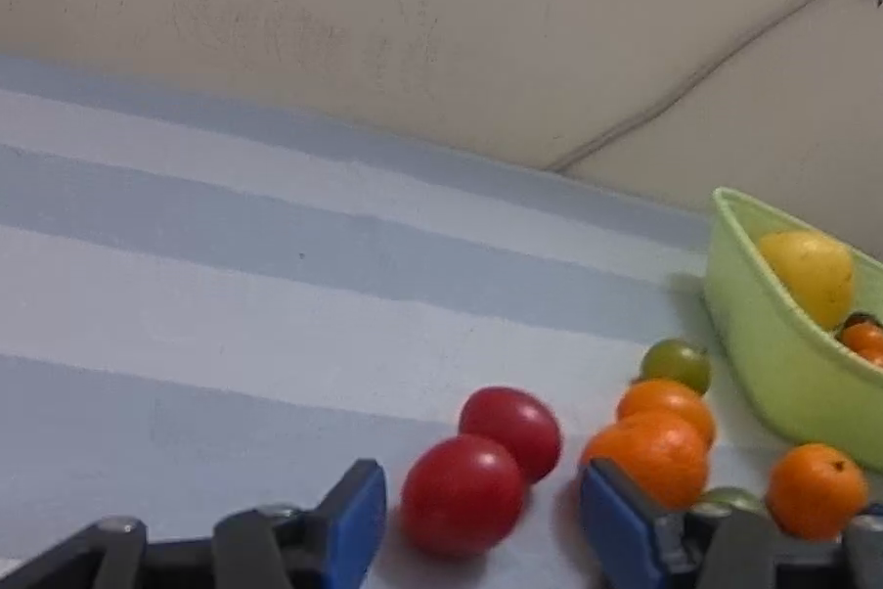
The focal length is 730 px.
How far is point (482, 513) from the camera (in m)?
0.171
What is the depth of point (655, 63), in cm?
46.9
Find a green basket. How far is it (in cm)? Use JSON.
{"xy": [801, 360], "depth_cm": 28.7}
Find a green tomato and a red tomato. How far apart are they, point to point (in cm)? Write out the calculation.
Green tomato: pixel (676, 362), depth ≈ 27.6 cm
Red tomato: pixel (463, 494), depth ≈ 17.0 cm
Gap in the image plane ≈ 8.2 cm
Depth gap = 27.6 - 17.0 = 10.6 cm
Distance = sqrt(gap in the image plane^2 + depth gap^2) = sqrt(8.2^2 + 10.6^2) = 13.4 cm
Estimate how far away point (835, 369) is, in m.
0.275
